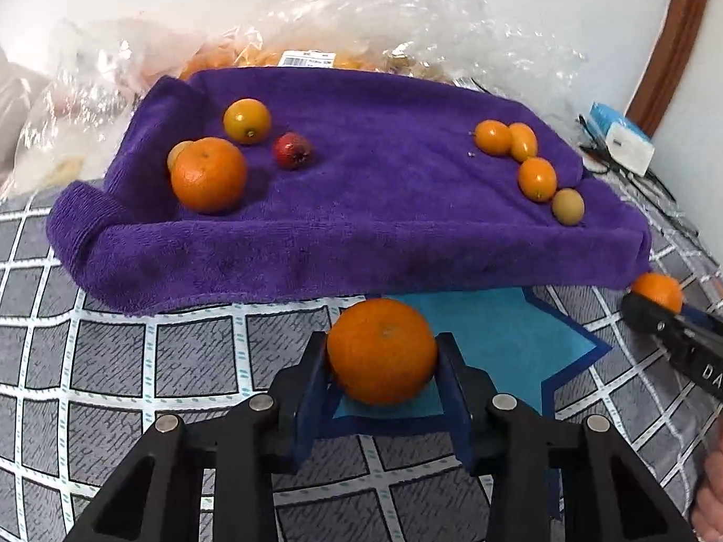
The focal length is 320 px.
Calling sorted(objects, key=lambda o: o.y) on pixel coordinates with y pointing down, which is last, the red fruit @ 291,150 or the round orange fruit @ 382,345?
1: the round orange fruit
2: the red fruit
1
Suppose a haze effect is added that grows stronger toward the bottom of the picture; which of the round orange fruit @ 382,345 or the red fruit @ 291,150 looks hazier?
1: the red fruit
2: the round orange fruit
2
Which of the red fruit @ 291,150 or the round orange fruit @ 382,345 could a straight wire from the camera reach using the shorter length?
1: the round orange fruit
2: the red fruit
1
